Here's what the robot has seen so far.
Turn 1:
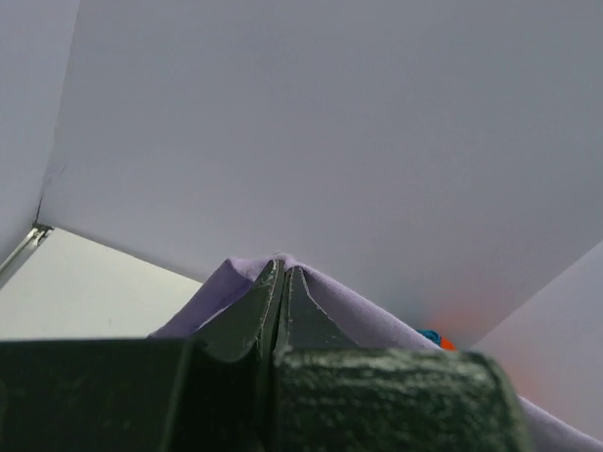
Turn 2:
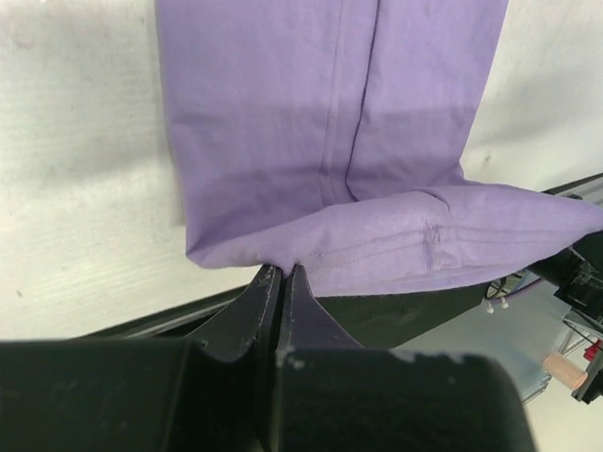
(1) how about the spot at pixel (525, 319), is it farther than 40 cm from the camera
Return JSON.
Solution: {"answer": true}
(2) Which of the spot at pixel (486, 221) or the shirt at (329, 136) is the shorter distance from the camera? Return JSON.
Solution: {"answer": "spot at pixel (486, 221)"}
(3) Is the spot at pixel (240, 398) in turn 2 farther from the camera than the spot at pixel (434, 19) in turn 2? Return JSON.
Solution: {"answer": false}
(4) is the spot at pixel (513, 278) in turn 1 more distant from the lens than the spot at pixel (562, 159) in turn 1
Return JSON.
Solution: {"answer": true}
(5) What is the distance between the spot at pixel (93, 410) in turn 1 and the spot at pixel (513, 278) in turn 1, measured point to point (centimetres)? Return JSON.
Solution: {"answer_cm": 112.0}
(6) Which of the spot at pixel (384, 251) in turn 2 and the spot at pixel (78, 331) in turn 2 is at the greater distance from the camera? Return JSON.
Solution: {"answer": "spot at pixel (78, 331) in turn 2"}
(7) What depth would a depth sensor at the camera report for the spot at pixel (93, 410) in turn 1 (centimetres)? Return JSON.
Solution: {"answer_cm": 3.0}
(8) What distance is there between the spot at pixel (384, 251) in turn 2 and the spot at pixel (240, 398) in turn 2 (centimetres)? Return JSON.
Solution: {"answer_cm": 13.3}
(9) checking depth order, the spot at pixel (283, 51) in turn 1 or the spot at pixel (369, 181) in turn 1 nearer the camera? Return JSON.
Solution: {"answer": "spot at pixel (283, 51) in turn 1"}
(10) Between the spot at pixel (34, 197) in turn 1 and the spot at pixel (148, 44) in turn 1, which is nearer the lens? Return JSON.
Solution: {"answer": "spot at pixel (148, 44) in turn 1"}
